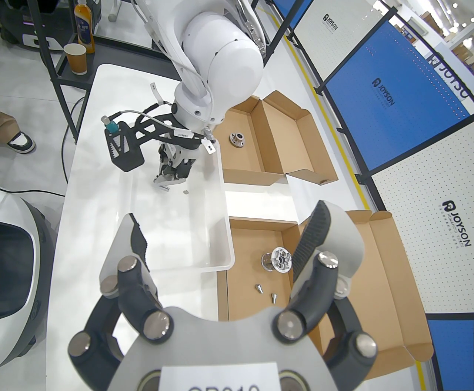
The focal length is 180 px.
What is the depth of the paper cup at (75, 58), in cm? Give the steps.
Real span ≈ 5.4 cm
Endpoints: (67, 59), (86, 58)
Span in pixels = sqrt((86 - 67)^2 + (59 - 58)^2) = 19 px
Depth = focal length * real span / span in pixels = 180 * 5.4 / 19 = 51.2 cm
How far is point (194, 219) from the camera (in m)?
0.413
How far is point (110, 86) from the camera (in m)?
0.439
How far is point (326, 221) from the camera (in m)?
0.089
